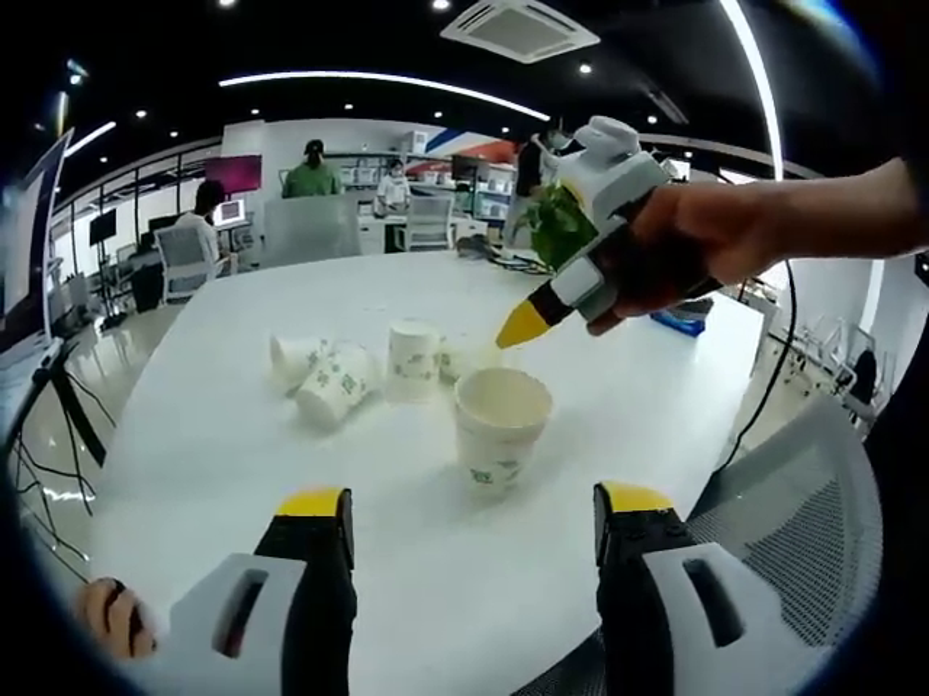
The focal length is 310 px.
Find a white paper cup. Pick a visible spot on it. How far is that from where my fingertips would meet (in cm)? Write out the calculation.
Where the fingertips would meet: at (467, 466), depth: about 12.4 cm
White paper cup: at (501, 405), depth: about 24.5 cm
Forward = object depth - fingertip depth = 24.5 - 12.4 = 12.1 cm
Right of the fingertips: about 2.6 cm
Down from the fingertips: about -0.4 cm
Straight-line distance = sqrt(forward^2 + right^2 + down^2) = sqrt(12.1^2 + 2.6^2 + (-0.4)^2) = 12.4 cm
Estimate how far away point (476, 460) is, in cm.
21.8
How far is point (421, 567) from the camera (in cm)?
18.1
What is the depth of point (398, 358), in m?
0.347
